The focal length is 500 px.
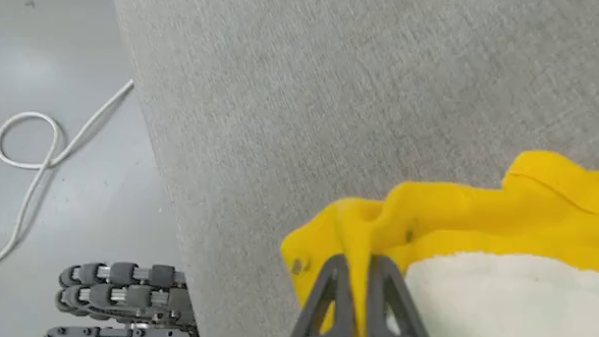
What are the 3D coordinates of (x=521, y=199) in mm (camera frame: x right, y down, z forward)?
(65, 9, 141)

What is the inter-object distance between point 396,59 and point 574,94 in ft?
0.21

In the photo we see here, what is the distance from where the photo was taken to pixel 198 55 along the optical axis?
254mm

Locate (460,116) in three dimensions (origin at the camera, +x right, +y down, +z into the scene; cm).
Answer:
(5.4, -1.7, 16.5)

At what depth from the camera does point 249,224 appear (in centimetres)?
20.4

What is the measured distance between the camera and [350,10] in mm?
205

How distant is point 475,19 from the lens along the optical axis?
0.17 m

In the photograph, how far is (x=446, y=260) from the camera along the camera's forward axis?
136 mm

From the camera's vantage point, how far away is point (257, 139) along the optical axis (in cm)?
21.4

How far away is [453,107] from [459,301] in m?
0.07

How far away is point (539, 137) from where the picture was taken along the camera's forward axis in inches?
5.86

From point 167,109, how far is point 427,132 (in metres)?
0.14

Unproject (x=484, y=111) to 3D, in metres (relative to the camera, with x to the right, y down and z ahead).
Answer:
(0.061, -0.019, 0.161)

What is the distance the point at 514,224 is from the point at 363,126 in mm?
67

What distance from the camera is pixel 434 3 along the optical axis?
0.18 metres

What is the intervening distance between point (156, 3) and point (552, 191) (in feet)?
0.76

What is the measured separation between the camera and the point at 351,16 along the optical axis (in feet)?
0.67
